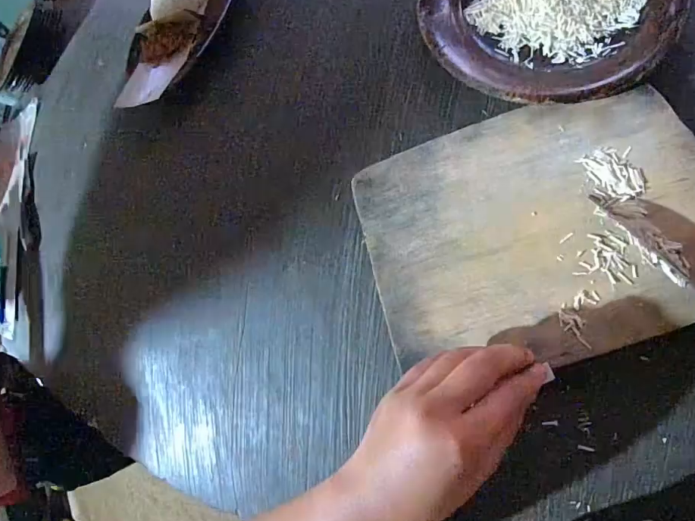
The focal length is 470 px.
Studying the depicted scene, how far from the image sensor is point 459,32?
29.5 cm

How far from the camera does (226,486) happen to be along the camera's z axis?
39.2 centimetres

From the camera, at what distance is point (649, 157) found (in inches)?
8.90

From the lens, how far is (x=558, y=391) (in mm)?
258

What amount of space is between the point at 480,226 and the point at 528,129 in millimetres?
68

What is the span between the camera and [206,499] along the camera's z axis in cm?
40.6

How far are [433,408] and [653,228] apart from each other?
0.531 ft

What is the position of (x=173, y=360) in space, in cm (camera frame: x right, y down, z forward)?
(-17.8, 9.4, 43.1)

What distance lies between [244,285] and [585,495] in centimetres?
30.2

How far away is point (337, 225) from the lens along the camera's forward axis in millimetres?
343

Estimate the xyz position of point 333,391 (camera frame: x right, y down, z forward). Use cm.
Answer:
(-1.3, 9.6, 33.7)

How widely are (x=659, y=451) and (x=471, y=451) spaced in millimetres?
131

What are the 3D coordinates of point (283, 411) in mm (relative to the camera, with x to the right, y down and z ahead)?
(-56, 119, 359)

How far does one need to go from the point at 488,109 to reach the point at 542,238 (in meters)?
0.102

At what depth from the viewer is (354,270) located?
33.4cm

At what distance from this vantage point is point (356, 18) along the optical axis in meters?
0.351

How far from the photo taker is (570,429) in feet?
0.830
